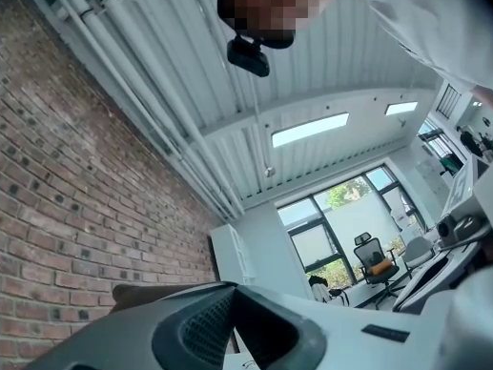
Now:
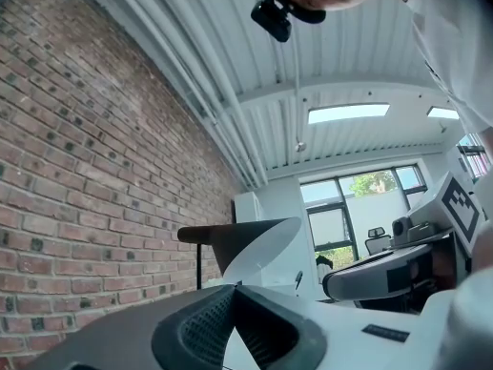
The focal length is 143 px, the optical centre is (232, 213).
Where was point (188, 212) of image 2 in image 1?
[153, 256]
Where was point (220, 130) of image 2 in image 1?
[188, 165]
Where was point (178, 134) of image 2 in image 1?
[139, 173]
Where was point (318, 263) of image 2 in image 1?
[312, 284]
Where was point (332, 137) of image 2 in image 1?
[299, 157]
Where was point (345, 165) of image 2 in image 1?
[317, 181]
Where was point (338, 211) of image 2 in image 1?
[320, 227]
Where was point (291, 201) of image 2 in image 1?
[271, 227]
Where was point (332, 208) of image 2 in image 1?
[313, 225]
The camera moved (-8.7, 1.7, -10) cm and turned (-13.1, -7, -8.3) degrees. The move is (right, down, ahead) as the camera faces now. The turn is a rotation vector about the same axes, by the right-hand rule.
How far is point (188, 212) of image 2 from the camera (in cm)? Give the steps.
Same point in image 1: (153, 256)
Lens distortion: too large to triangulate
Depth ≈ 100.7 cm
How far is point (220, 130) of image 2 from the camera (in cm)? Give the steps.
Same point in image 1: (188, 165)
Lens distortion: too large to triangulate
Depth ≈ 159.2 cm
